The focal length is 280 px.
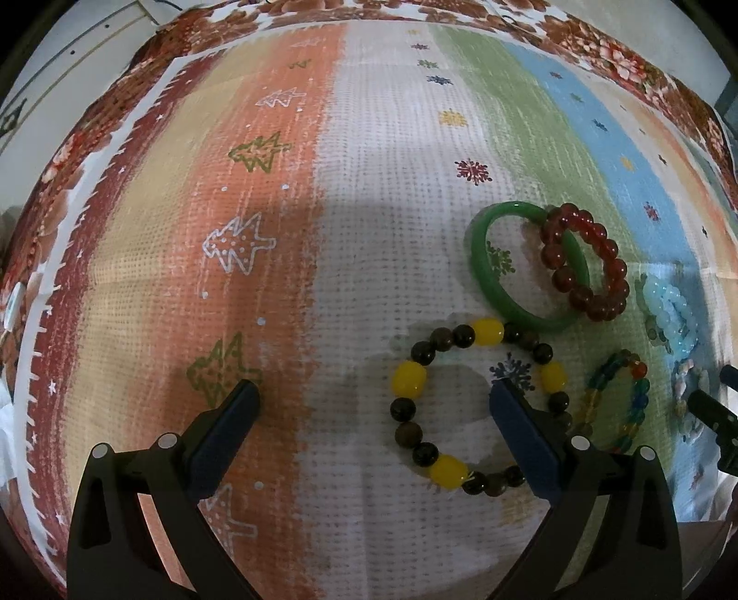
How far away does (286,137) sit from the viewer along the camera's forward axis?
0.525 feet

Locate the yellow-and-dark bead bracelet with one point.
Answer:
[475,406]

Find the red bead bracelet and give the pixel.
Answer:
[585,259]

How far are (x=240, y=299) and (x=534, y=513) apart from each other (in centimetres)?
16.9

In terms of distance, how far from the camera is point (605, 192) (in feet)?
0.502

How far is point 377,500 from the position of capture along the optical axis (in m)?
0.091

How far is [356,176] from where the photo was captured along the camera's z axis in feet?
0.480

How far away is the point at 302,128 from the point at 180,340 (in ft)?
0.504

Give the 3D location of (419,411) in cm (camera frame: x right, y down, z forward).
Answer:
(1.8, 4.2, 10.6)

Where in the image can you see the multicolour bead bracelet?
(618, 402)

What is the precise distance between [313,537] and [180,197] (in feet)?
0.672

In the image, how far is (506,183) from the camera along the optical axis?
0.484 feet

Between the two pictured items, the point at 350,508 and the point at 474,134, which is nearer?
the point at 350,508

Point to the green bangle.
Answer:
(489, 277)

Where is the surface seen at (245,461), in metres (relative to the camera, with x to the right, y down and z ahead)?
(-0.053, 0.065, 0.095)

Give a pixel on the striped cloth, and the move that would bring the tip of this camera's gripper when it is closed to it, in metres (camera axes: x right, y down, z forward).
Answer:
(378, 240), offset (0.003, -0.065, 0.002)

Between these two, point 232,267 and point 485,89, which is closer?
point 232,267

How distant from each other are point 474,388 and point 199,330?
0.127 metres

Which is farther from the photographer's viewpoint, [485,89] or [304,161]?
[485,89]

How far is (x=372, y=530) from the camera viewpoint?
0.086m

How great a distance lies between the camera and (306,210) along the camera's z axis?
0.139 metres

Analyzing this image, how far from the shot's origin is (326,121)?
165 millimetres
